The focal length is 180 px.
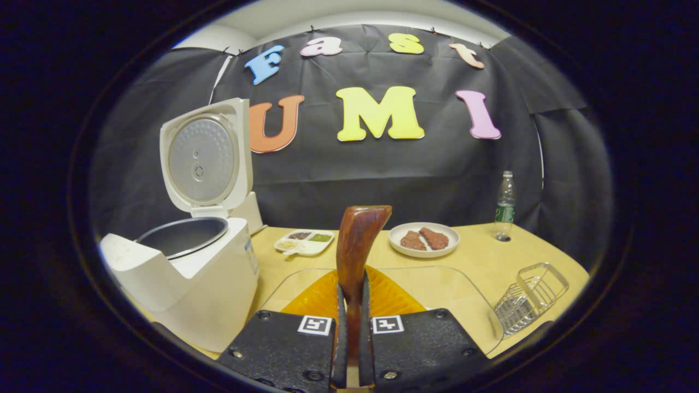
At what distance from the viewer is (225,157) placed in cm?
24.5

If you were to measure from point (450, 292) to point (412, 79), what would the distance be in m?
0.903

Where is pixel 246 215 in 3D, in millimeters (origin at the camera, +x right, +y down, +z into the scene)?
(-368, 66, 540)

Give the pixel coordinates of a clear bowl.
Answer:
(480,305)

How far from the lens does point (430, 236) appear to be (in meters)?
0.467

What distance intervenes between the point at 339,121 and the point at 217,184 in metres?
0.571

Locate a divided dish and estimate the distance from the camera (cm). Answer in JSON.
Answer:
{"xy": [304, 242], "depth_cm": 49.1}

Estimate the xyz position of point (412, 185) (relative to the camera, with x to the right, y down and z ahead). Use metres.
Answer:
(0.249, -0.064, 0.666)

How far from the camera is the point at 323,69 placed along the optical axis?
61.8cm

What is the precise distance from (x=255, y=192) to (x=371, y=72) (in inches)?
32.35

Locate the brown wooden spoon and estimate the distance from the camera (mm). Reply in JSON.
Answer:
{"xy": [357, 240], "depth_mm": 100}

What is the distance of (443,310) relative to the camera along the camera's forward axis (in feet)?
0.200

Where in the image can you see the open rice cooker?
(185, 278)

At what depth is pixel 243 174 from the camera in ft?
0.829

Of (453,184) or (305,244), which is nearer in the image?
(305,244)

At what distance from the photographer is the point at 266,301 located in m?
0.236

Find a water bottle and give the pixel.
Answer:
(504, 205)

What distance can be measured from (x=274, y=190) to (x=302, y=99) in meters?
0.480

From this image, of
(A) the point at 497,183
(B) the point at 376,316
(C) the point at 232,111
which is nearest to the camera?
(B) the point at 376,316

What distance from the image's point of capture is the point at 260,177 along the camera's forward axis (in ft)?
2.227

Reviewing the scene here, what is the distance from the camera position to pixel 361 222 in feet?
0.325

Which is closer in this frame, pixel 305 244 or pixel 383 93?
pixel 305 244

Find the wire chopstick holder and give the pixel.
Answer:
(526, 298)
